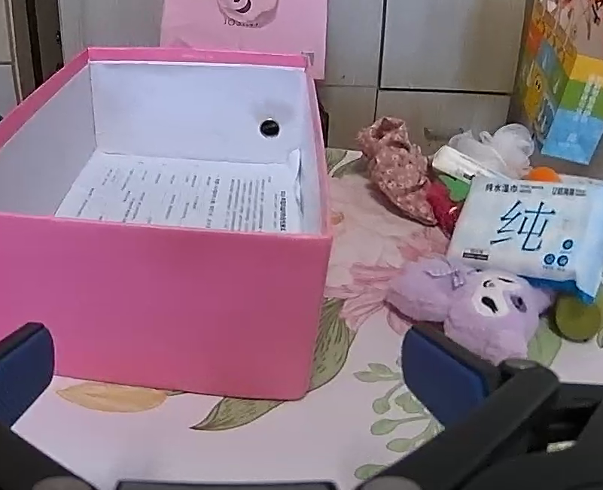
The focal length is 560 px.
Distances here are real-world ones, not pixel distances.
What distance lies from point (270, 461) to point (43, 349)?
0.581 feet

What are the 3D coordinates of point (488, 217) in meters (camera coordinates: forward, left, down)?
(0.403, -0.139, -0.019)

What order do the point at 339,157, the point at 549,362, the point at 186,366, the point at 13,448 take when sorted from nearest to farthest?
1. the point at 13,448
2. the point at 186,366
3. the point at 549,362
4. the point at 339,157

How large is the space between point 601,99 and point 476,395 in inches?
35.37

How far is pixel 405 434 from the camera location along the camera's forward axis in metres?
0.293

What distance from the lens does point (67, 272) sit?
0.255 m

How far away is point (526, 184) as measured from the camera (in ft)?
1.291

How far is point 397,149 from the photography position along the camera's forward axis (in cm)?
49.0

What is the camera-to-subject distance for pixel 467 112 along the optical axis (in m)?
1.310

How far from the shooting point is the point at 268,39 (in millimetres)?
1015

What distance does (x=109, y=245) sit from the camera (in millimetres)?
244

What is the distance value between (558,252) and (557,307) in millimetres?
39

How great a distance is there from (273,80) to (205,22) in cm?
60.8

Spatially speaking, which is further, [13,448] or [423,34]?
[423,34]

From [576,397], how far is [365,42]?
119.1cm

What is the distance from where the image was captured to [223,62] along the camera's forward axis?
0.480 metres

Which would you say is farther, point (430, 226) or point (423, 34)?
point (423, 34)

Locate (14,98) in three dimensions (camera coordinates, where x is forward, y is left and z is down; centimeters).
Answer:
(126.1, 72.3, -36.9)

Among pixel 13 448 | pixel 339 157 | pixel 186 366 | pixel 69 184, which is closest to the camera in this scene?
pixel 13 448

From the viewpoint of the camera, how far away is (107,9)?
1.072m

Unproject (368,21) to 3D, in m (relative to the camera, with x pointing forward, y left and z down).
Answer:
(1.157, -0.156, -0.482)

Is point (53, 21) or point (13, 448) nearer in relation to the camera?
point (13, 448)

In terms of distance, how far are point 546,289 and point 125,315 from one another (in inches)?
10.80
